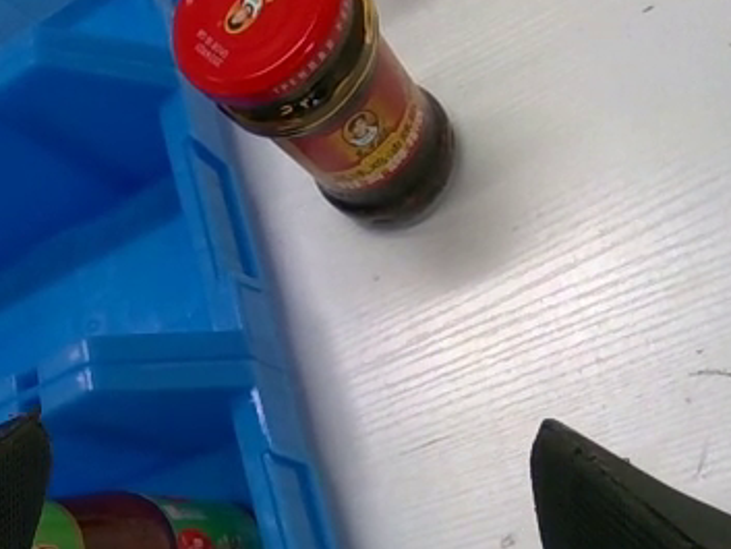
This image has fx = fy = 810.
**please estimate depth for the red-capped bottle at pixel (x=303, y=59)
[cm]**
26.5 cm.

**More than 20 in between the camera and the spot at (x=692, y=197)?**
No.

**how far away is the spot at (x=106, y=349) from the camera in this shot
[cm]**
29.6 cm.

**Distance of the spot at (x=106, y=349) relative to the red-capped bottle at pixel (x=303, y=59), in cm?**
12.6 cm.

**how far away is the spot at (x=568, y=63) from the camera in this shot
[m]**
0.375 m.

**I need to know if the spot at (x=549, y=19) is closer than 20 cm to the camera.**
No.

